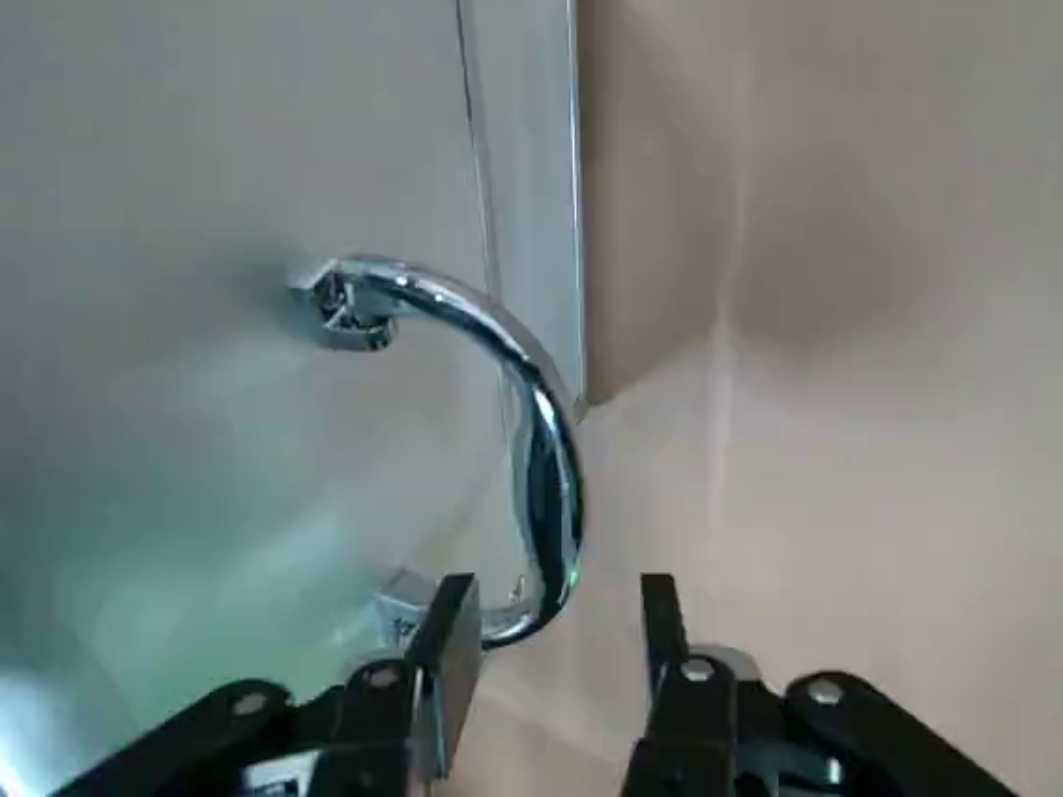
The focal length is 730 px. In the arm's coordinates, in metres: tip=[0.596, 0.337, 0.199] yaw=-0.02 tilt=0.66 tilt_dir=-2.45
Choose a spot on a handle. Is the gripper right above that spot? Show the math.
Handle: at (356, 296)
Where the gripper would land: (818, 277)
Gap right in the picture ≈ -0.060 m
Gap up in the picture ≈ 0.055 m (as if seen from straight overhead; perspective puts the point's pixel below the landing spot)
Picture right, in the arm's axes = (cos(yaw), sin(yaw)) = (cos(-0.02), sin(-0.02)) = (1.000, -0.020)
Picture up, in the arm's axes = (-sin(yaw), cos(yaw)) = (0.020, 1.000)
Move = gap right × picture right + gap up × picture up = -0.060 × (1.000, -0.020) + 0.055 × (0.020, 1.000) = (-0.059, 0.056) m
Goal = tip + move = (0.596, 0.337) + (-0.059, 0.056) = (0.537, 0.393) m
Length of the move = √((-0.059)² + 0.056²) = 0.081 m
Lined up (within 0.02 m)? 0.081 ≥ 0.02, so no
